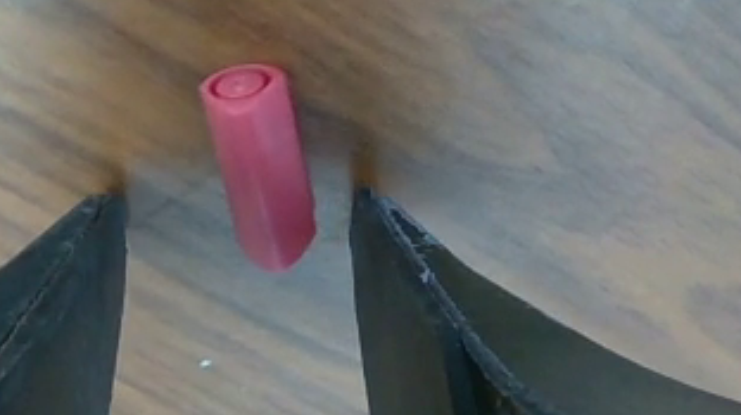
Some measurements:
With the gripper at the image centre, which of its sides is more likely to bump the red cap at 250,107, right or left? Answer: left
Someone directly in front of the camera, looking back at it, wants to face the red cap at 250,107. Should they turn right or left? Answer: right
